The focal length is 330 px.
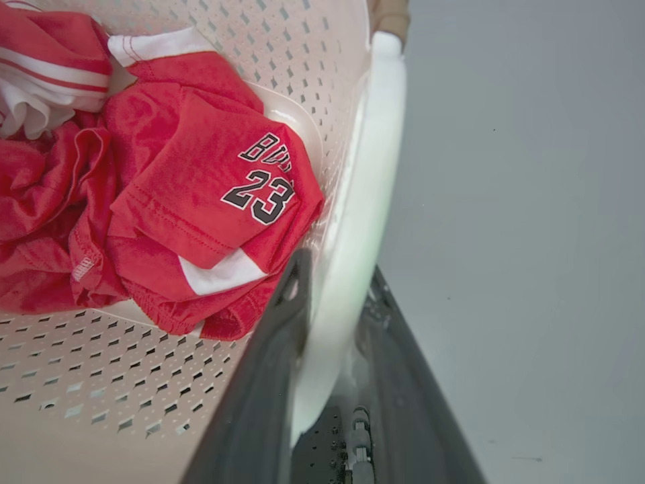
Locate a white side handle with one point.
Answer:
(368, 167)

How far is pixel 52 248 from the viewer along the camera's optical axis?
0.638 feet

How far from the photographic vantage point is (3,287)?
0.188m

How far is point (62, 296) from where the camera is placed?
206 millimetres

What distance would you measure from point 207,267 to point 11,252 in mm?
115

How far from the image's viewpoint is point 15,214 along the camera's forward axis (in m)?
0.181

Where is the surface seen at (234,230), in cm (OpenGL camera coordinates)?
(-5.2, 0.7, -19.7)

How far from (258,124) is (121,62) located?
10.3 centimetres

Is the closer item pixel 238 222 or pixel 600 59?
pixel 238 222

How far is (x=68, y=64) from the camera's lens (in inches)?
7.74

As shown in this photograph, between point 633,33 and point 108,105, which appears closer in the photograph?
point 108,105

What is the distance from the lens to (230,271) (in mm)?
202

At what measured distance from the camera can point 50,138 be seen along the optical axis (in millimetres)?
204

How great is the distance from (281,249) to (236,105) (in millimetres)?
104

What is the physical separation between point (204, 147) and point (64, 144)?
0.084 metres

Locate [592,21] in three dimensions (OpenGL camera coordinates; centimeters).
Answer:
(31.6, 25.8, -36.8)

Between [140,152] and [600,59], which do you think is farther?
[600,59]

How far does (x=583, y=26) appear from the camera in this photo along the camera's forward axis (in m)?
0.369
